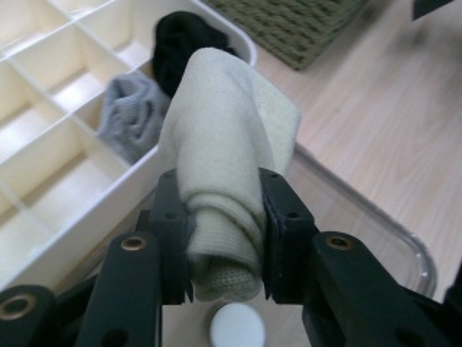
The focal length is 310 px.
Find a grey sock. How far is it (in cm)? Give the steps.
Location: (134, 109)
Endpoints: (119, 153), (143, 77)
Span in the image = √((143 − 119)² + (153 − 77)²) = 80 px
Actual span ≈ 4.9 cm
Distance = focal length × actual span / span in the image = 310 × 4.9 / 80 = 19.0 cm
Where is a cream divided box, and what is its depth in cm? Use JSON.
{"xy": [48, 204], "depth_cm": 21.9}
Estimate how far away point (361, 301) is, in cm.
5.3
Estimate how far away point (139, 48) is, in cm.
29.2
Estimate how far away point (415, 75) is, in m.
0.34
